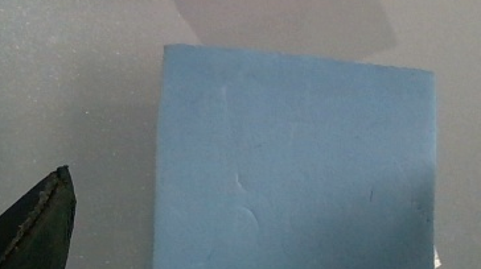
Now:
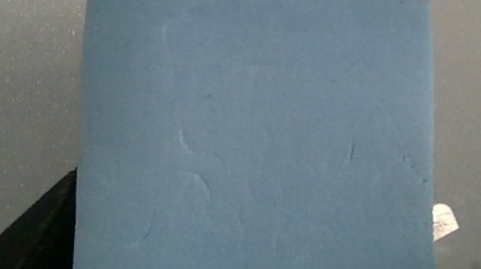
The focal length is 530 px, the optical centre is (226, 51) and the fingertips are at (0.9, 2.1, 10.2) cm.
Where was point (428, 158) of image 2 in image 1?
[432, 203]
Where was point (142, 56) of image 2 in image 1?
[205, 111]
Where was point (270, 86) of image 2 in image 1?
[307, 139]
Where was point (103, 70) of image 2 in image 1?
[173, 122]
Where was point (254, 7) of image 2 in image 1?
[295, 74]
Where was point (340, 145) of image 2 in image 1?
[362, 189]
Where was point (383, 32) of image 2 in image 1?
[397, 98]
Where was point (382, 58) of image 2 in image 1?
[396, 119]
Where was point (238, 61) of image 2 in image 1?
[282, 118]
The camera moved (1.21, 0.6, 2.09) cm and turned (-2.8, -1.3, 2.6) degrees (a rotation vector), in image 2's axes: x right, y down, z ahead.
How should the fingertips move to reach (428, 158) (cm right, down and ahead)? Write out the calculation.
Same point in image 1: (432, 203)
Lens distortion: small
With the camera's turn undone = (432, 203) rotated by (2.8, 1.3, -2.6) degrees = (449, 167)
Parallax in x = 449 − 428 = 21 px
Pixels from centre = 449 − 226 = 223 px
Depth = (focal length × move right − pixels from centre × move ahead) ÷ parallax = (530 × 1.21 − 223 × 2.09) ÷ 21 = (641.3 − 466.07) ÷ 21 = 175.23 ÷ 21 = 8.3 cm
Right of the camera = (x − centre x) × depth ÷ focal length = (428 − 226) × 8.3 ÷ 530 = 3.2 cm
Down from the camera = (y − centre y) × depth ÷ focal length = (158 − 51) × 8.3 ÷ 530 = 1.7 cm
Offset = (right, down, depth) − fingertips = (3.2, 1.7, 8.3) − (0.9, 2.1, 10.2) = (2.3, -0.4, -1.9) cm
Would the fingertips close on that exact spot? maybe
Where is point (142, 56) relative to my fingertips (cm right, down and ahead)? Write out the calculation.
Same point in image 1: (205, 111)
Lens distortion: small
With the camera's turn undone = (205, 111) rotated by (2.8, 1.3, -2.6) degrees = (219, 85)
Parallax in x = 219 − 142 = 77 px
Pixels from centre = 219 − 226 = -7 px
Depth = (focal length × move right − pixels from centre × move ahead) ÷ parallax = (530 × 1.21 − (-7) × 2.09) ÷ 77 = (641.3 − (-14.63)) ÷ 77 = 655.93 ÷ 77 = 8.5 cm
Right of the camera = (x − centre x) × depth ÷ focal length = (142 − 226) × 8.5 ÷ 530 = -1.3 cm
Down from the camera = (y − centre y) × depth ÷ focal length = (56 − 51) × 8.5 ÷ 530 = 0.1 cm
Offset = (right, down, depth) − fingertips = (-1.3, 0.1, 8.5) − (0.9, 2.1, 10.2) = (-2.2, -2.0, -1.7) cm
Would the fingertips close on that exact spot? no
